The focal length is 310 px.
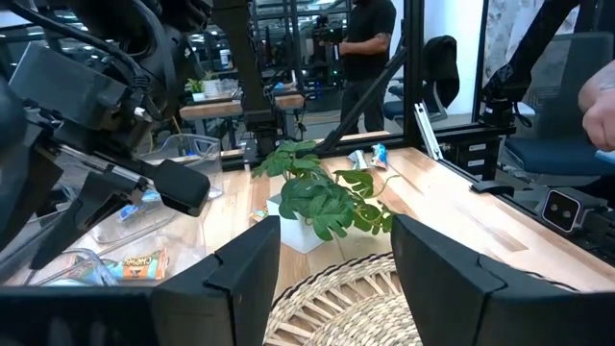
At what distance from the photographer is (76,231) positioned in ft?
0.700

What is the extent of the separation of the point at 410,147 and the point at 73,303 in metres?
0.799

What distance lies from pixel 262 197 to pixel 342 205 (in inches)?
11.12

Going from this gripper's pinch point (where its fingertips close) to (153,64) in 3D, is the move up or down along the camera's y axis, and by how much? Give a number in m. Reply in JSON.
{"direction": "up", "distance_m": 0.107}

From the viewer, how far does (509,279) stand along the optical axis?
6.2 centimetres

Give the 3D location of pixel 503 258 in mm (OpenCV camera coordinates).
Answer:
(227, 96, 363)

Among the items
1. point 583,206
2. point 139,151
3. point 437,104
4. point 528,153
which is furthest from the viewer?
point 437,104

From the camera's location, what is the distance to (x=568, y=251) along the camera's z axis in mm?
362

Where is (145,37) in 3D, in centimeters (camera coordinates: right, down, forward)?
(-12.8, -10.8, 23.9)

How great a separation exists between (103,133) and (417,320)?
0.777ft

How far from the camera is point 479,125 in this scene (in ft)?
2.627

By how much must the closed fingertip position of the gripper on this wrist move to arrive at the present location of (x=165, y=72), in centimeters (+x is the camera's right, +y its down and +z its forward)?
(-12.5, -10.2, 13.7)

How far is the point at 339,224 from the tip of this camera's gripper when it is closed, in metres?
0.218

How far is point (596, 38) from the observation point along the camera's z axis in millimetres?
1451

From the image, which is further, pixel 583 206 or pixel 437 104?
pixel 437 104

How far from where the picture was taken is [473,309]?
0.203 ft

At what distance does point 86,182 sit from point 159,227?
1.069 feet

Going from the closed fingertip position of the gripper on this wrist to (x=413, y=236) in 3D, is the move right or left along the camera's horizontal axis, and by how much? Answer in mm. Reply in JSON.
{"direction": "right", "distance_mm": 19}

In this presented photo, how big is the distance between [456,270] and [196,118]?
6.897 ft

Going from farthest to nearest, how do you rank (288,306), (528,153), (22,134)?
1. (528,153)
2. (288,306)
3. (22,134)

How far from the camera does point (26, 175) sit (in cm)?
20.4

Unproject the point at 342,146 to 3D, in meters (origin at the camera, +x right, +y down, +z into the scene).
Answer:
(0.081, -0.074, 0.772)

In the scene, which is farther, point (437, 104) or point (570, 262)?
point (437, 104)

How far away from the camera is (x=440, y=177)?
1.955ft

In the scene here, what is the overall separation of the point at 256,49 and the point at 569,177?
169.4cm

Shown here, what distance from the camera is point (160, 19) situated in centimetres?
26.4

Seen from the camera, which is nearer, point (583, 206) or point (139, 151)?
point (139, 151)
